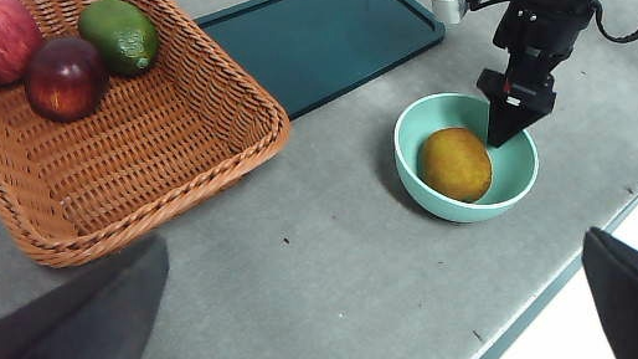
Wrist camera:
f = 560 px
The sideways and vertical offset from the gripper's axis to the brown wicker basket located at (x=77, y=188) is 227 mm left and 133 mm down.
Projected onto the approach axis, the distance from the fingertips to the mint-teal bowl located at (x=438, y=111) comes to 366 mm.
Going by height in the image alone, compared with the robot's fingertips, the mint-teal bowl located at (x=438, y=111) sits higher.
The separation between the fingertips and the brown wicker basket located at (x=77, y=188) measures 380 mm.
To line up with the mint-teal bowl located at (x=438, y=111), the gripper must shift right.
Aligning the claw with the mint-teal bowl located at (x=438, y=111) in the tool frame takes 53 mm right and 105 mm down.
